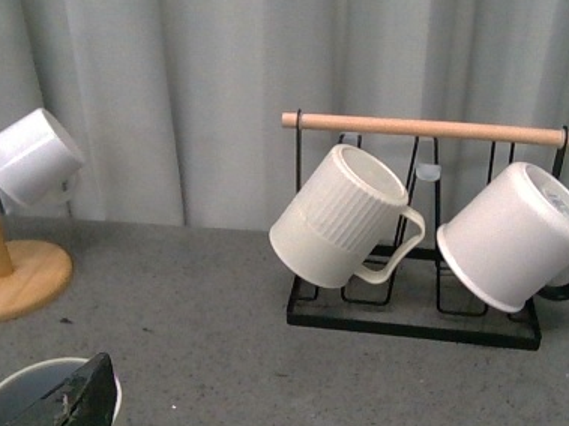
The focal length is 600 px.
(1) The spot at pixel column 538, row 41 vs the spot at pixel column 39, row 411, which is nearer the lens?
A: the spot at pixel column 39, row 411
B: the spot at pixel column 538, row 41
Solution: A
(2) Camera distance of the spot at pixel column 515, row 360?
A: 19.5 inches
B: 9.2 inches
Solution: A
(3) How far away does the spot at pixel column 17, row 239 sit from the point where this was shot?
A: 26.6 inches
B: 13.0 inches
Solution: A
